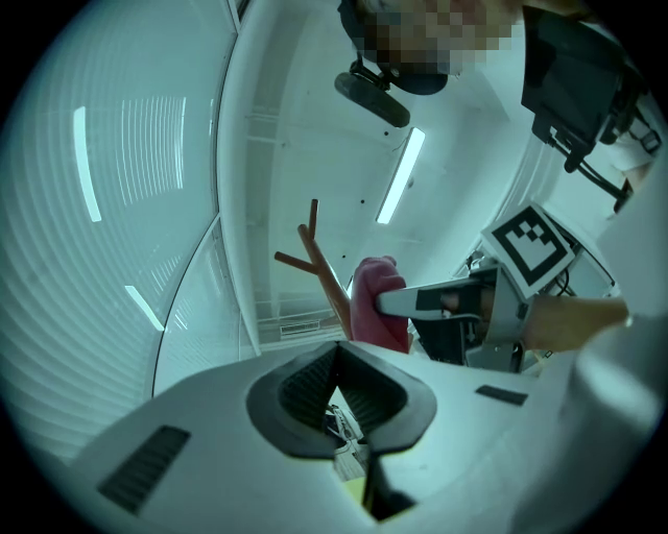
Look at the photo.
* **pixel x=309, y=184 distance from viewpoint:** 6 feet
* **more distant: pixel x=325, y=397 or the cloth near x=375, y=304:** the cloth near x=375, y=304
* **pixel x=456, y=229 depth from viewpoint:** 7 feet
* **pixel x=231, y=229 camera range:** 4 feet
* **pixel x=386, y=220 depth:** 6 feet
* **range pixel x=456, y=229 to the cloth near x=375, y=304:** 9 feet
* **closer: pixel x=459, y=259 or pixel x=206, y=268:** pixel x=206, y=268
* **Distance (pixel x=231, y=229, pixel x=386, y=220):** 6 feet
